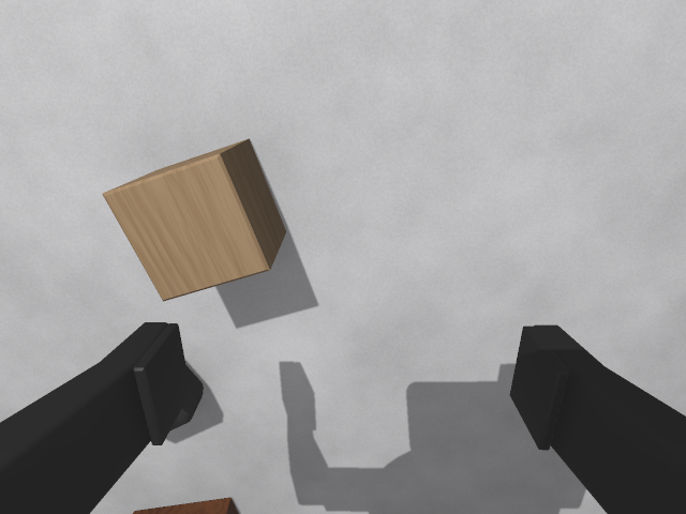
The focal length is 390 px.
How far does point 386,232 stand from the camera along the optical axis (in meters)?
0.151

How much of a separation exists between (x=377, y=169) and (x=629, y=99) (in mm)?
86

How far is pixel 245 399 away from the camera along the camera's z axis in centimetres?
18.4

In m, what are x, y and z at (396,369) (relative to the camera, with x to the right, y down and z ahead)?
(0.024, 0.050, 0.176)

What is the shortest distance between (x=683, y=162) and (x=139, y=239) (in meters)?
0.183

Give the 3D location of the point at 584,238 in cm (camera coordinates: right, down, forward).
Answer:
(9.2, -0.7, 15.1)

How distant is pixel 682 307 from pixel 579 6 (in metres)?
0.125

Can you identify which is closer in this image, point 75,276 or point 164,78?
point 164,78

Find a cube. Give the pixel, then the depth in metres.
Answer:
(200,221), 0.112 metres

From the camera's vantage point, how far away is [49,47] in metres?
0.127

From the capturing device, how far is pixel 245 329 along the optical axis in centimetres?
16.8

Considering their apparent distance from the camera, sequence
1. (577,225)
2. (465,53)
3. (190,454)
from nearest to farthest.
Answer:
1. (465,53)
2. (577,225)
3. (190,454)

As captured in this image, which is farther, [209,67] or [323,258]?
[323,258]

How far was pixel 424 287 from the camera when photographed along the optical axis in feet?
0.524

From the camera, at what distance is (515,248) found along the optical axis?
15.3 centimetres

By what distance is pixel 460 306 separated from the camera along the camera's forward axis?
163mm

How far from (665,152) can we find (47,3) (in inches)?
8.22

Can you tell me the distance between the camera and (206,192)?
0.356ft
